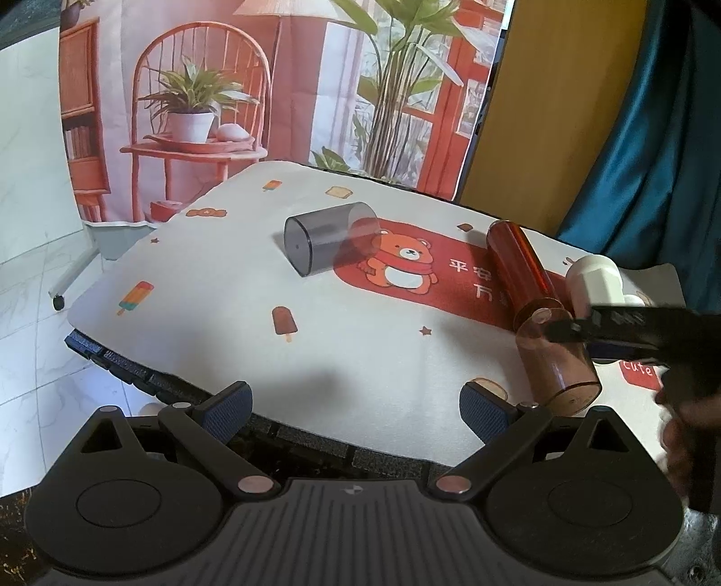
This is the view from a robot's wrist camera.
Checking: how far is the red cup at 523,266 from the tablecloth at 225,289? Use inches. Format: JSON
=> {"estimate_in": 13.7}
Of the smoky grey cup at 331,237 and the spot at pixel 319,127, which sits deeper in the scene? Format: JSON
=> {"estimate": "spot at pixel 319,127"}
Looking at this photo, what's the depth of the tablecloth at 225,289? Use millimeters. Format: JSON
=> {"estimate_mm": 336}
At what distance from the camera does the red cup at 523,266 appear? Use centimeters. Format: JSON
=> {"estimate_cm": 38.1}
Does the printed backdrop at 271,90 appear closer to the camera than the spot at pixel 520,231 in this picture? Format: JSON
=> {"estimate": false}
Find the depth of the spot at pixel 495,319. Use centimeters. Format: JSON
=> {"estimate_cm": 37.4}
